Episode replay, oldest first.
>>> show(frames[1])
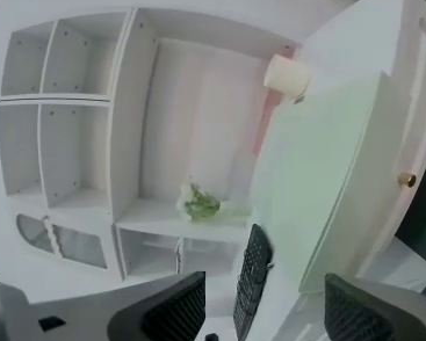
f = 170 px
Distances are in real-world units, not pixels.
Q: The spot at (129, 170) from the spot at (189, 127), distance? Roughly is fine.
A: 30cm
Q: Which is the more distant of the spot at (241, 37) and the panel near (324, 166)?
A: the spot at (241, 37)
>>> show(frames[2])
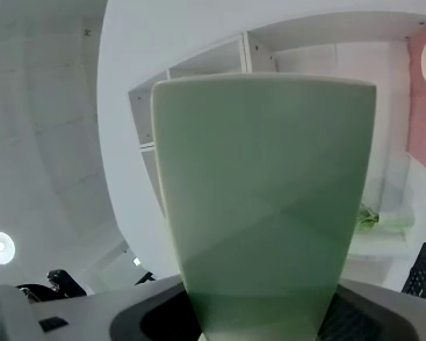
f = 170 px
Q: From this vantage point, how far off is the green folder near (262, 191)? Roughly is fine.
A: 5cm
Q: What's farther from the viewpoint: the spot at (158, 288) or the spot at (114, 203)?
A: the spot at (114, 203)
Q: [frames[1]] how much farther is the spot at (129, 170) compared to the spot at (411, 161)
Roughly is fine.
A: 56cm
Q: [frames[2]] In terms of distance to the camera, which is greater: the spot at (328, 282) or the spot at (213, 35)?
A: the spot at (213, 35)
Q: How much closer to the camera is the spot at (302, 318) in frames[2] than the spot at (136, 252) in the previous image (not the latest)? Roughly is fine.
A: 74cm
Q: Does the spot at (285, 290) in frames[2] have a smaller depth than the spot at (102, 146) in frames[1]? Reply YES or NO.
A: YES
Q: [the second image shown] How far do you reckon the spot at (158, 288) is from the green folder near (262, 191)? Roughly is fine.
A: 6cm
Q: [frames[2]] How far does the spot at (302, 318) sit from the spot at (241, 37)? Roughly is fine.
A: 59cm
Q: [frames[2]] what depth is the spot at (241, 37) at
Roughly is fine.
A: 44cm
